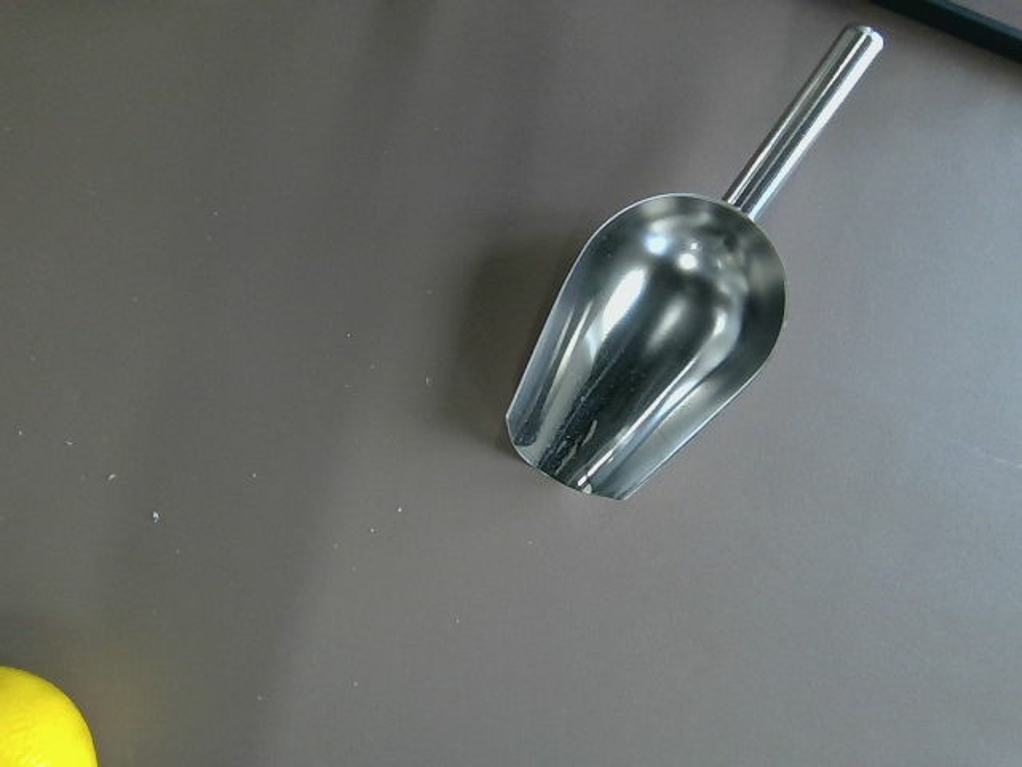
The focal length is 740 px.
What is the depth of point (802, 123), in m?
0.315
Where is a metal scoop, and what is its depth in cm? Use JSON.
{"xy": [665, 320], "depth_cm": 34.1}
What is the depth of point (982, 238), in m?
0.377
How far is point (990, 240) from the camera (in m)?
0.378
